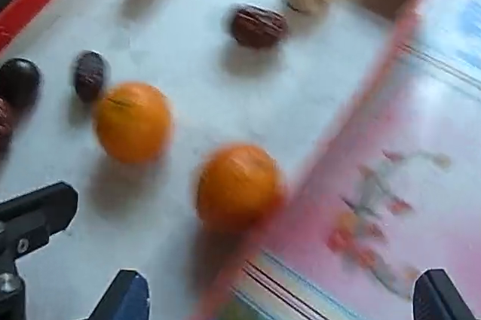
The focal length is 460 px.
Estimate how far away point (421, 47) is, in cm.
24.1
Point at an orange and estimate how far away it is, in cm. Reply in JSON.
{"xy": [131, 114], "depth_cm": 18.4}
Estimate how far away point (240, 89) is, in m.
0.22
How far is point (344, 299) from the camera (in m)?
0.17
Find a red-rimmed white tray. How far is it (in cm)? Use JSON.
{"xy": [286, 101], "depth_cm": 21.9}
